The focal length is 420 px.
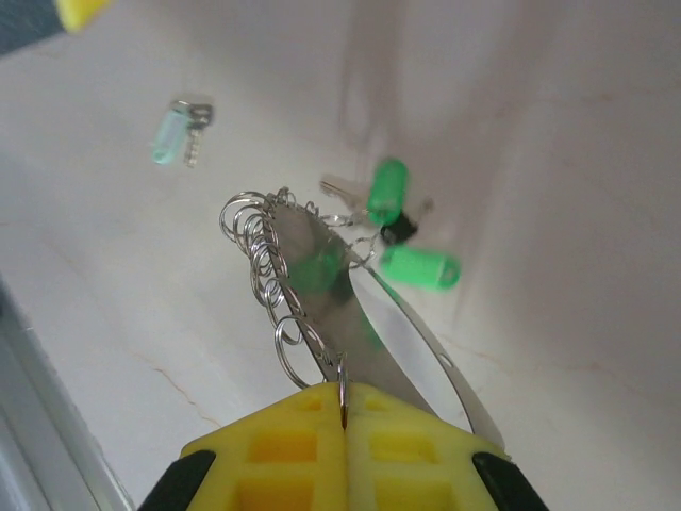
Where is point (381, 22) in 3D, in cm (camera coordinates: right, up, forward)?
(3.2, 17.5, 31.2)

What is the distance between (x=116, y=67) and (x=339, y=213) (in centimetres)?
25.4

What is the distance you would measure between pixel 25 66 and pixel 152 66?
0.14 m

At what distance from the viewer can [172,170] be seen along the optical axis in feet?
1.06

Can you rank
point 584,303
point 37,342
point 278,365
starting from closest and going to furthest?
point 584,303 → point 278,365 → point 37,342

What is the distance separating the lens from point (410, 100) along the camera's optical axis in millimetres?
290

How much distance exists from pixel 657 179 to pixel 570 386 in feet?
0.43

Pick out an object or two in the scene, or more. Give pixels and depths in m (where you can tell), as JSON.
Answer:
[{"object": "keyring", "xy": [303, 250]}, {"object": "table", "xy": [532, 128], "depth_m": 0.265}]

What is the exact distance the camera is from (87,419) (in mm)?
286

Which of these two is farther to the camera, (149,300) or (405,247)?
(149,300)

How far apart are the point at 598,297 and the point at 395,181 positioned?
0.445ft

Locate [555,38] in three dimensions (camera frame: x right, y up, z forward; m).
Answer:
(0.145, 0.145, 0.277)

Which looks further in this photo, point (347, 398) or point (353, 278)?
point (353, 278)

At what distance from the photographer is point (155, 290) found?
29.9cm

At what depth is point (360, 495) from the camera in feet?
0.18

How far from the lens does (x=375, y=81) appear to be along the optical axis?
0.986 ft

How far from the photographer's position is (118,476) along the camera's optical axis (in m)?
0.27

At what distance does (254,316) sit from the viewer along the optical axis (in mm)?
277
